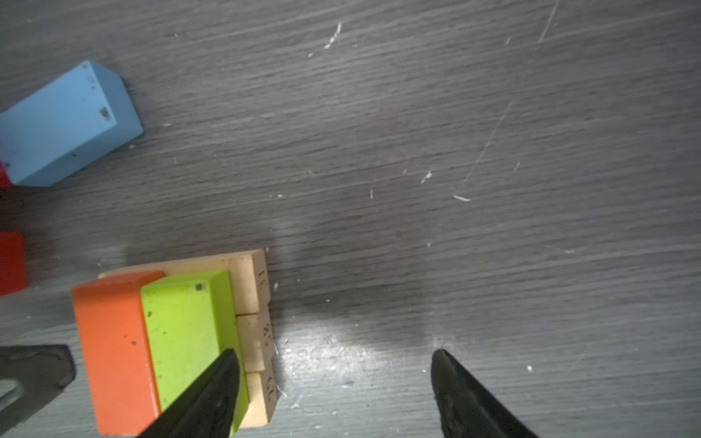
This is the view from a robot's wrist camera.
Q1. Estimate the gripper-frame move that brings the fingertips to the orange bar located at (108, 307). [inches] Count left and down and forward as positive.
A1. 3.6, -0.5, 0.5

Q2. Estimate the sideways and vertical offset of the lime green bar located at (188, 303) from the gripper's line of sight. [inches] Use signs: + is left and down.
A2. 2.2, -0.7

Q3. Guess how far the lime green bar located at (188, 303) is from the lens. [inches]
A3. 3.7

